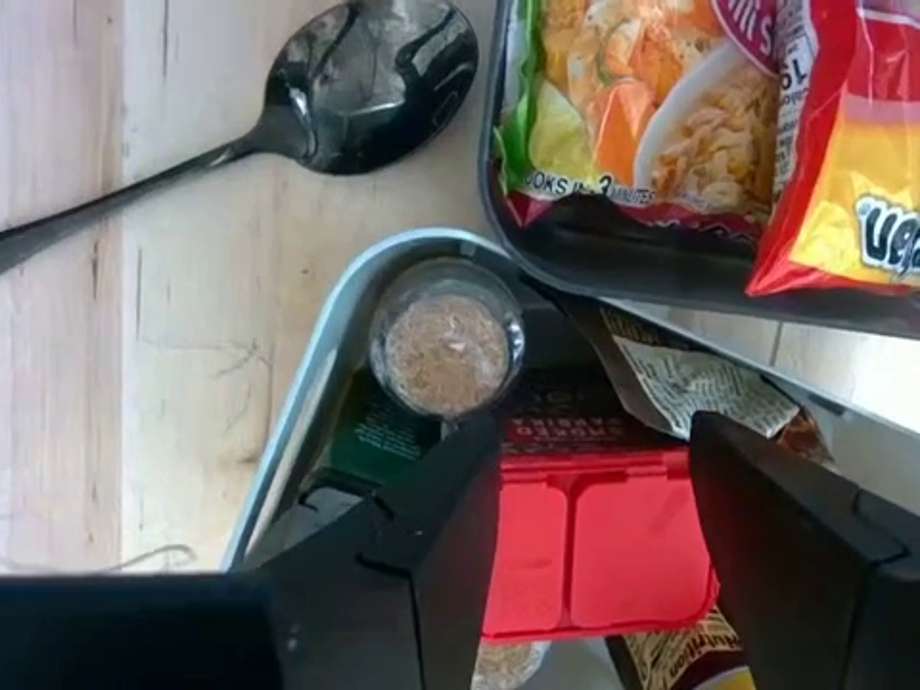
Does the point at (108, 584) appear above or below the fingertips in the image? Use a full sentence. In the image, the point at (108, 584) is below the fingertips.
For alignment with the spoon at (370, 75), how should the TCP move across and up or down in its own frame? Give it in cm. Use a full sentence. The in-plane displacement from the gripper axis to the spoon at (370, 75) amounts to 6cm left and 6cm up.
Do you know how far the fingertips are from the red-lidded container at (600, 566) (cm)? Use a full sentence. The Euclidean distance from the gripper fingertips to the red-lidded container at (600, 566) is 5cm.
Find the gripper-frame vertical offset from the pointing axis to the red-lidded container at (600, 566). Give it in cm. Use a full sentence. The TCP, moving up or down in the gripper's own frame to center on the red-lidded container at (600, 566), needs to go 4cm down.
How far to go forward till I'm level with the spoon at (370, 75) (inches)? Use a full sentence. The gripper's remaining advance to be level with the spoon at (370, 75) is 3in.
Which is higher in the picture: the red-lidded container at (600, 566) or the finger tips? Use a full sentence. In the picture, the finger tips appear higher than the red-lidded container at (600, 566).
